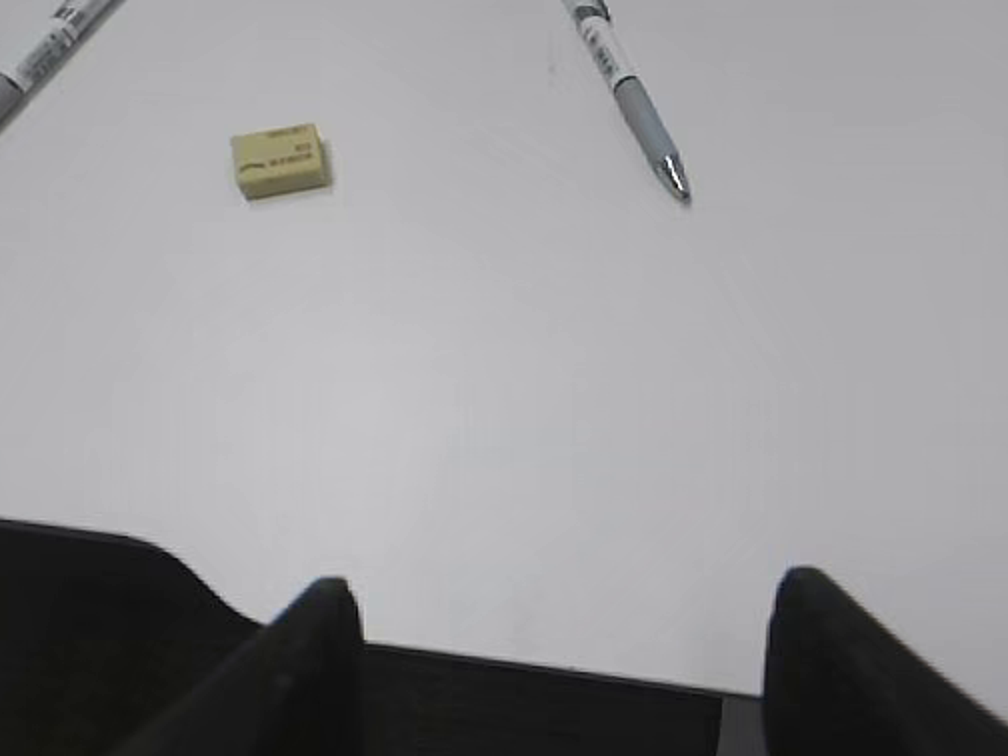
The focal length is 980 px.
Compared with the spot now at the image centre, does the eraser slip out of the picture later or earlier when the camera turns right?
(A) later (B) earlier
B
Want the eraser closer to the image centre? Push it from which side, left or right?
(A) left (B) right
A
